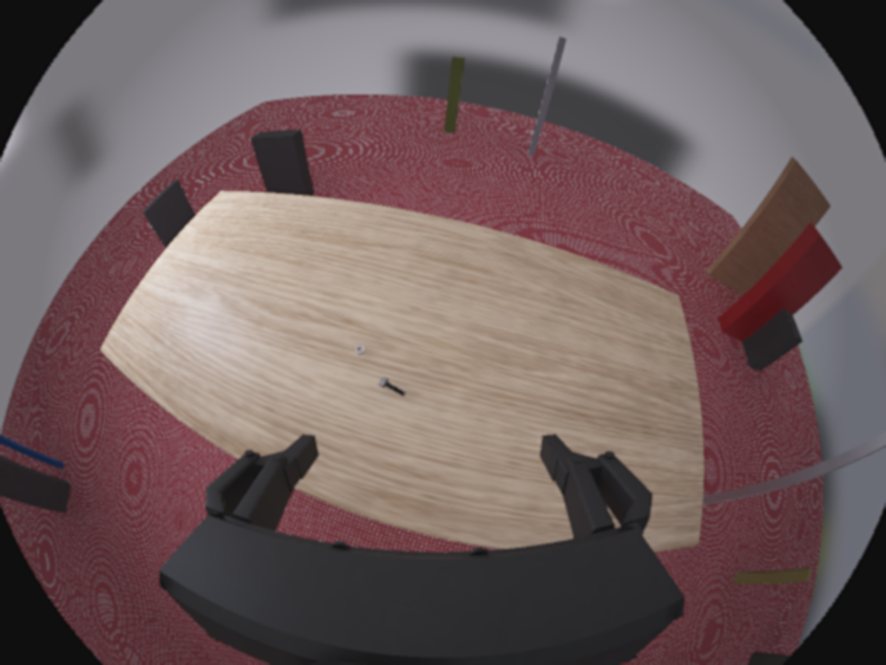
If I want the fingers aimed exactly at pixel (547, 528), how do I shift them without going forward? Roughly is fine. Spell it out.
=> six inches to the right, then nine inches down
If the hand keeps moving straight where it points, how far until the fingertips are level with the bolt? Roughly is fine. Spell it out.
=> ten inches
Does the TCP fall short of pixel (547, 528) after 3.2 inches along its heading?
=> yes
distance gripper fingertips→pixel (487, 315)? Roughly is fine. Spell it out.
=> fifteen inches
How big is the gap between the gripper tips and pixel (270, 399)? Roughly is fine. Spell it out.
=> fourteen inches
